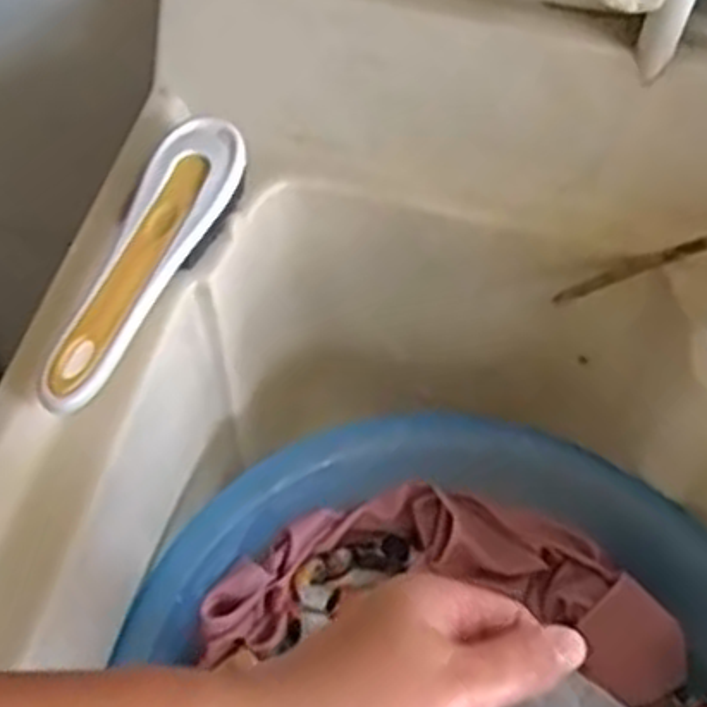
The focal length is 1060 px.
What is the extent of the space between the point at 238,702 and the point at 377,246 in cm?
38.1

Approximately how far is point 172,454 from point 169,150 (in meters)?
0.172

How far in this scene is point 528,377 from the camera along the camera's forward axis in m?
0.710

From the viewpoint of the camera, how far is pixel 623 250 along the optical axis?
61.5 cm

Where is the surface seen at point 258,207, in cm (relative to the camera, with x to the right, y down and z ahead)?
(-5.6, -8.7, 61.6)

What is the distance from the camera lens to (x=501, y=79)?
60.1 cm

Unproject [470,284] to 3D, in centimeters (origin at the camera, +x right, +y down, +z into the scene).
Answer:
(7.2, -4.5, 66.6)

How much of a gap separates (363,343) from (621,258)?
7.39 inches

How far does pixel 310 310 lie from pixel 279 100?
0.471 feet

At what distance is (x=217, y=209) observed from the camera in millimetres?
574

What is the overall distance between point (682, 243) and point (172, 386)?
29.7cm

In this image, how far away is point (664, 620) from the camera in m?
0.637

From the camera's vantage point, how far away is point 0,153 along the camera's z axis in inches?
34.57

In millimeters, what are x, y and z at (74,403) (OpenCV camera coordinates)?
(-134, 22, 511)

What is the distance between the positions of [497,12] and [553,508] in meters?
0.298

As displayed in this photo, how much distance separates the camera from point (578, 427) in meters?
0.702

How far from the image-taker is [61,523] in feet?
1.651

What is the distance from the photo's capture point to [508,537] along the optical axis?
0.666 m
